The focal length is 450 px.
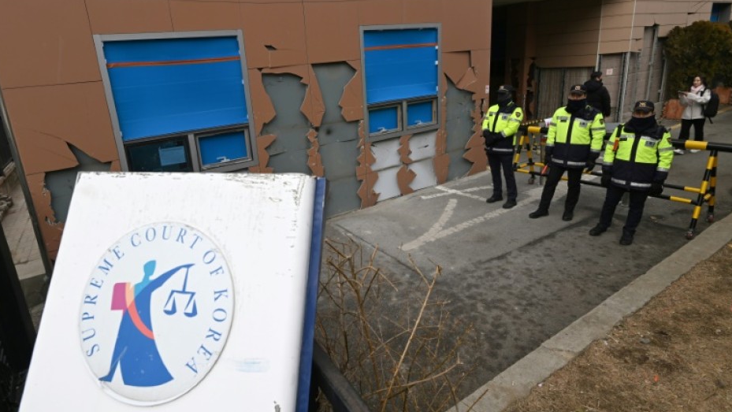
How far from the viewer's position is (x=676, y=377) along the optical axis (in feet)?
10.3

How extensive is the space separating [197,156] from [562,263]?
4.42 m

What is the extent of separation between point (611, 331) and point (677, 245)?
93.8 inches

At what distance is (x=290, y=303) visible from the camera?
133 centimetres

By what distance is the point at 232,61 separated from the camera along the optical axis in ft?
17.8

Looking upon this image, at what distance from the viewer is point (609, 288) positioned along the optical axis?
443cm

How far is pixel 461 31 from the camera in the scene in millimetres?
7453

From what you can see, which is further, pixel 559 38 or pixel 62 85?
pixel 559 38

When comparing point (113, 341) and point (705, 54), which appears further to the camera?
point (705, 54)

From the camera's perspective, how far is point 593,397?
9.90 ft

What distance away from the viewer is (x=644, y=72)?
490 inches

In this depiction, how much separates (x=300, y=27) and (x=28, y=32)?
291 centimetres

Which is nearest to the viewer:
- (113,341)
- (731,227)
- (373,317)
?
(113,341)

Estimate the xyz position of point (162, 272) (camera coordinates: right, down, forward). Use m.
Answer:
(-0.63, 0.21, 1.40)

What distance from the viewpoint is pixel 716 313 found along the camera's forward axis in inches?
151

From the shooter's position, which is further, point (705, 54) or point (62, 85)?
point (705, 54)

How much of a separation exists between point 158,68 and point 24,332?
3.25m

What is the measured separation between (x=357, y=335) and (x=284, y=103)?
3399 mm

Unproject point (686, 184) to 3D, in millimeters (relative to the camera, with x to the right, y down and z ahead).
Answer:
(5217, -346, 7299)

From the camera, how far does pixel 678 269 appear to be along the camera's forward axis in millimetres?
4482

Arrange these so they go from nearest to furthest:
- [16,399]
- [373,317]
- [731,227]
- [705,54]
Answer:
[16,399], [373,317], [731,227], [705,54]

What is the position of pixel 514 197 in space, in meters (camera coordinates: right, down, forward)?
(2.25, -0.13, 6.81)

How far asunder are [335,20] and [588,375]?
513 centimetres
